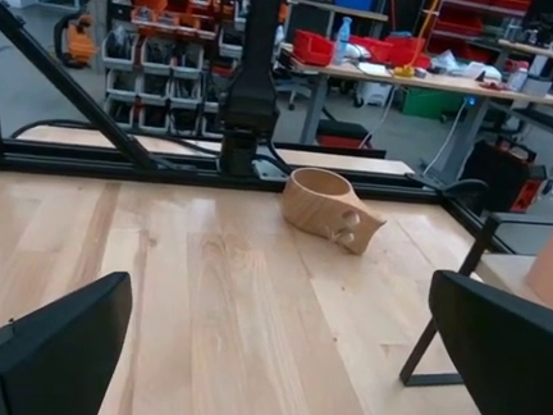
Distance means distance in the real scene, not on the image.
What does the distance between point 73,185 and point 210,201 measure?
0.19 meters

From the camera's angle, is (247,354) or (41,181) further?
(41,181)

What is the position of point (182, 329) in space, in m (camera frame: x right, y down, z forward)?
(-0.089, 0.115, 0.378)

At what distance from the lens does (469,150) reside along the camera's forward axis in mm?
3143

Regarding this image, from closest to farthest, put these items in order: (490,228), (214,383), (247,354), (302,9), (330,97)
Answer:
(490,228) < (214,383) < (247,354) < (302,9) < (330,97)

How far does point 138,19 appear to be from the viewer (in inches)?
77.88

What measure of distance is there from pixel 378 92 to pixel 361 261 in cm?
461.4

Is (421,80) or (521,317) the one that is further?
(421,80)

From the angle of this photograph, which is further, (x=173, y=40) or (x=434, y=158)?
(x=434, y=158)

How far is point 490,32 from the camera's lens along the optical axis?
4.41m

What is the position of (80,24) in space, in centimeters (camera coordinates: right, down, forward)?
(-174.0, -161.2, 352.3)

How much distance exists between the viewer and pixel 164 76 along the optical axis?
2115mm

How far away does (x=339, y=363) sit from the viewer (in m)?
0.39

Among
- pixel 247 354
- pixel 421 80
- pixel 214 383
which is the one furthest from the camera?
pixel 421 80

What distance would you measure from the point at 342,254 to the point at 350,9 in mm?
4351

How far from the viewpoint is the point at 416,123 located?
14.822ft

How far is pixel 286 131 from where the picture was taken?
341.8 cm

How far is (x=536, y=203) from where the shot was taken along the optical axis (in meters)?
3.20

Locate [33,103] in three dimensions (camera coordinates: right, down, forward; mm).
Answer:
(-1808, -777, 2927)

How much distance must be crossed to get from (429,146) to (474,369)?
406.0 centimetres

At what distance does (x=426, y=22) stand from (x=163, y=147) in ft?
14.38

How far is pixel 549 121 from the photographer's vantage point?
3601mm

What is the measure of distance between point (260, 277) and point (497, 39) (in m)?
4.66
